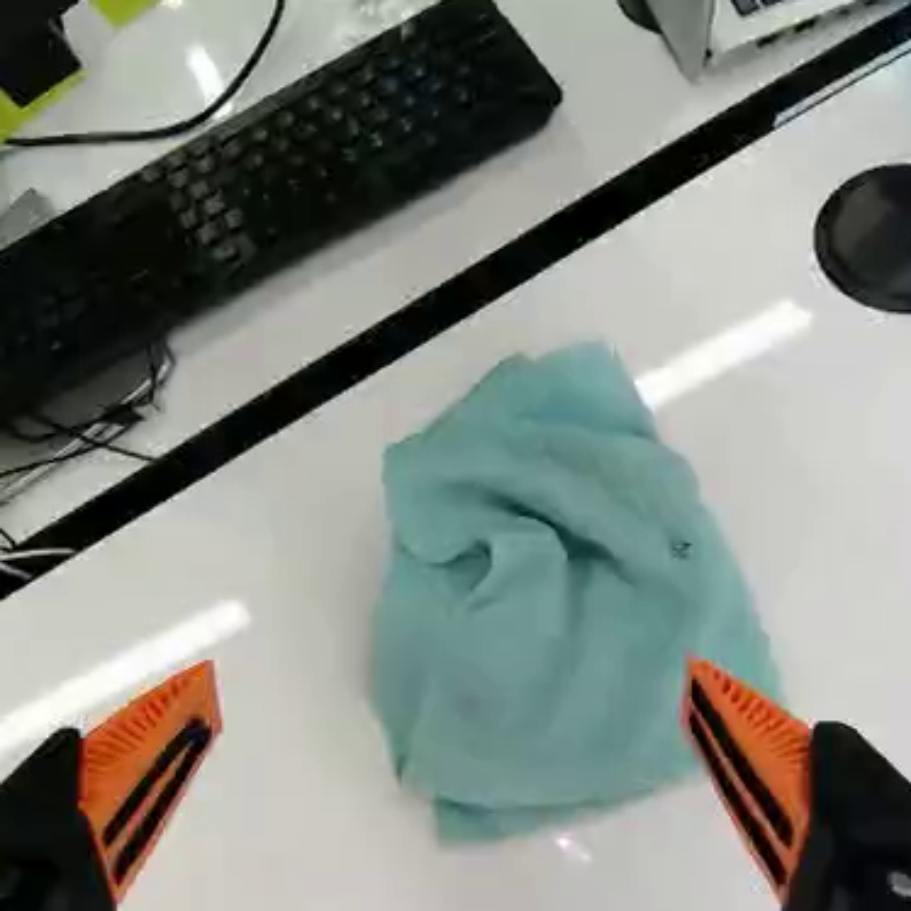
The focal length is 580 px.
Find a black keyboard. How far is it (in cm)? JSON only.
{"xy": [249, 208], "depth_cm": 36.2}
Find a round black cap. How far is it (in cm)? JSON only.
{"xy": [907, 237], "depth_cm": 30.7}
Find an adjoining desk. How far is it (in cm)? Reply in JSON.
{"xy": [188, 390], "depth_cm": 38.2}
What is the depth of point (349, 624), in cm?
33.7
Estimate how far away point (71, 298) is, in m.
0.378
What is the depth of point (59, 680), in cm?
36.9
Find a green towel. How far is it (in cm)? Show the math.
Location: (554, 597)
Opposite edges: (370, 659), (714, 521)
Size in pixels = √((714 − 370)² + (659 − 521)²) = 371 px
Physical size ≈ 18.7 cm
Depth = focal length × physical size ÷ size in pixels = 580 × 18.7 ÷ 371 = 29.2 cm
